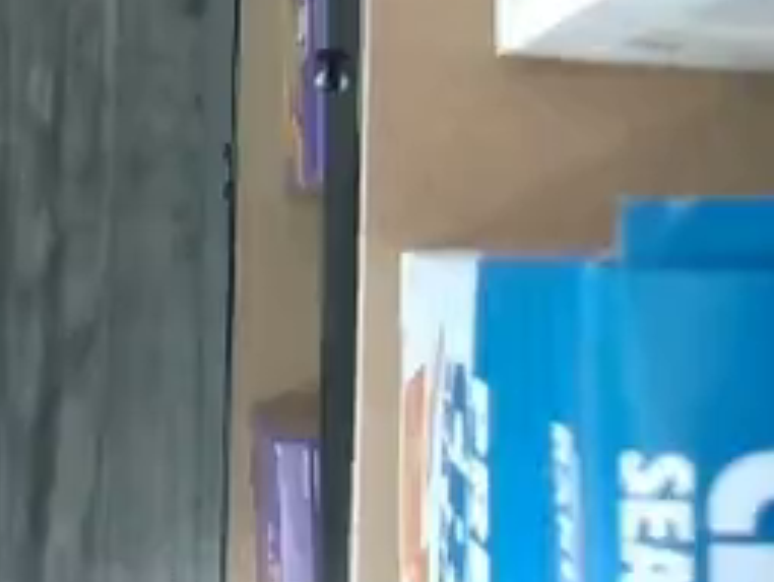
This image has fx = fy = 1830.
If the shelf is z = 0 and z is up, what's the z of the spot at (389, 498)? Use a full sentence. Measured up from the shelf, the spot at (389, 498) is at 0.0 in.
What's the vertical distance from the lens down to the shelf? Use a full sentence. The camera is 12.9 in above the shelf.
